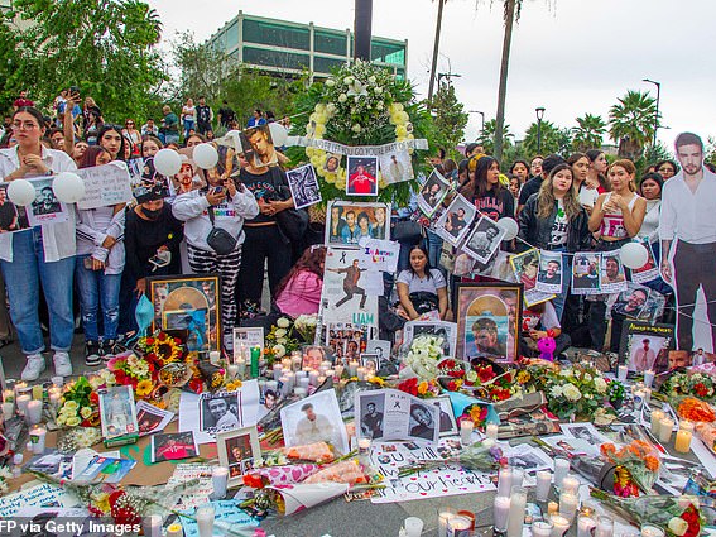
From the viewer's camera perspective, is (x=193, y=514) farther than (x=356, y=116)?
No

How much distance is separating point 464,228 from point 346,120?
4.68ft

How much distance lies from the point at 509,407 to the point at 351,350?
145 cm

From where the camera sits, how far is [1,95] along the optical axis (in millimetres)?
16012

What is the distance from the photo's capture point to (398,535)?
262cm

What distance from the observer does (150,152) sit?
6.04 metres

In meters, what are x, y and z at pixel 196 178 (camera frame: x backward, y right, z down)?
(-5.52, -1.60, -0.89)

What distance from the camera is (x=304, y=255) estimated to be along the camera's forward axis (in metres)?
5.45

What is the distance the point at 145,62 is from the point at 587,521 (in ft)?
55.0

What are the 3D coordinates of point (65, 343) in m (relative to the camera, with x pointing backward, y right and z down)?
(-5.04, -2.63, 0.67)

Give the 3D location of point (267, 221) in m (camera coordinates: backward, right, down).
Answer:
(-5.54, -0.90, -0.46)

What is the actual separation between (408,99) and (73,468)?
3.69m

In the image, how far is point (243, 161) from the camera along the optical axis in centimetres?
558

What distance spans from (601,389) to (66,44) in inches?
636

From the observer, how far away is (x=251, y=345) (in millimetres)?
4582

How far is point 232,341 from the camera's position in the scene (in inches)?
184

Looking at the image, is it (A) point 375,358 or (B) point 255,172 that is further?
(B) point 255,172

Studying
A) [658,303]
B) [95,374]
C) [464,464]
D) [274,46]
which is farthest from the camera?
[274,46]

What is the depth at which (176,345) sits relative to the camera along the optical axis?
419cm

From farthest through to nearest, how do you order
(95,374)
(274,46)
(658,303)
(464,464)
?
(274,46), (658,303), (95,374), (464,464)

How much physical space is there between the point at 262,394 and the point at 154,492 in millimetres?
1270

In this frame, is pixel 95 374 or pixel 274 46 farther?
pixel 274 46

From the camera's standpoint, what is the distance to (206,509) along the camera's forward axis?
2.49 metres
